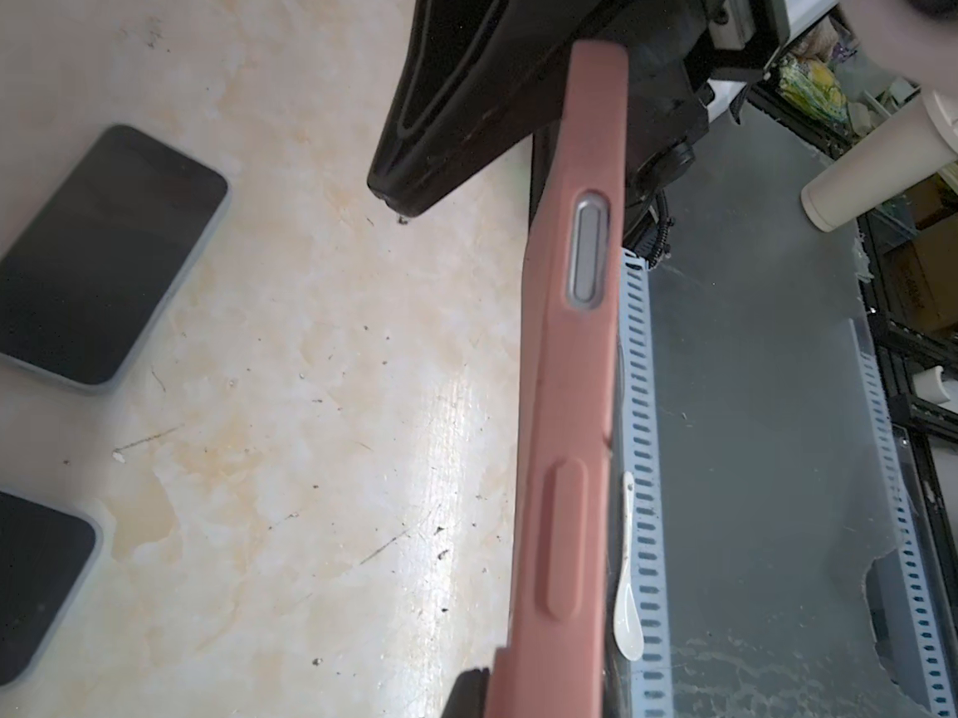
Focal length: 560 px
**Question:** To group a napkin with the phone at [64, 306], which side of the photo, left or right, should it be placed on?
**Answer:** Left.

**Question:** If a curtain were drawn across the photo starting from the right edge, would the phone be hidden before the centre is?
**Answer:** No.

